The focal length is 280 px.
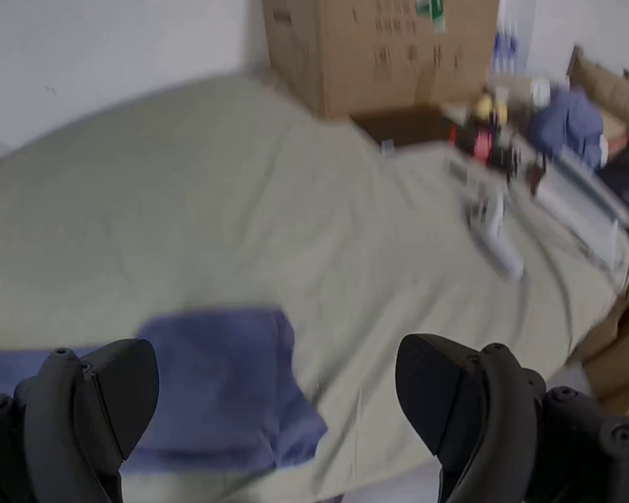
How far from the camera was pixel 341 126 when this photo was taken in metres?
0.638

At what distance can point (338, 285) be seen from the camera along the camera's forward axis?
14.15 inches

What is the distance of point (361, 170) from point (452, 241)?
0.717 feet

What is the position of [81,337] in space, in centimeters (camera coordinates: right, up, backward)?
(-28.5, -12.2, -26.4)

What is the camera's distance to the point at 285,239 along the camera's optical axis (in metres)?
0.401

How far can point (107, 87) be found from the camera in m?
0.733

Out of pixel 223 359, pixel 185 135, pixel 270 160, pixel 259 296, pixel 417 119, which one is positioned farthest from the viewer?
pixel 417 119

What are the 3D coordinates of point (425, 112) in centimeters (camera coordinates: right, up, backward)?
(32.8, 38.4, -70.6)

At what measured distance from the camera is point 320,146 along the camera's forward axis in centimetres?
56.9

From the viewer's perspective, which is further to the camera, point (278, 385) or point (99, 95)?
point (99, 95)

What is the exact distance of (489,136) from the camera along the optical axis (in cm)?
60.7

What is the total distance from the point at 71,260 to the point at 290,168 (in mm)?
421

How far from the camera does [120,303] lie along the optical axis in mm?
306

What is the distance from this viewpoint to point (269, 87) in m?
0.801

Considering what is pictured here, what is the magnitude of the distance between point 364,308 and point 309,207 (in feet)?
0.622

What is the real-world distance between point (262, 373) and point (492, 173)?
60.1cm

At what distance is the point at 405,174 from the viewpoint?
524mm

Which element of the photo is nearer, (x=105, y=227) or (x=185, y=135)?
(x=105, y=227)

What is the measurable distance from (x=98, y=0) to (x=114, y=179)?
2.501ft

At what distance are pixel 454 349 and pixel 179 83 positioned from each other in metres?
1.181

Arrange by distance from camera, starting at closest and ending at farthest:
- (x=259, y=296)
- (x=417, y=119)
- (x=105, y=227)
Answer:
(x=259, y=296) → (x=105, y=227) → (x=417, y=119)

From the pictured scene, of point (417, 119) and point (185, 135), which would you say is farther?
point (417, 119)

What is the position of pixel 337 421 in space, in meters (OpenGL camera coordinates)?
(0.027, -0.173, -0.257)
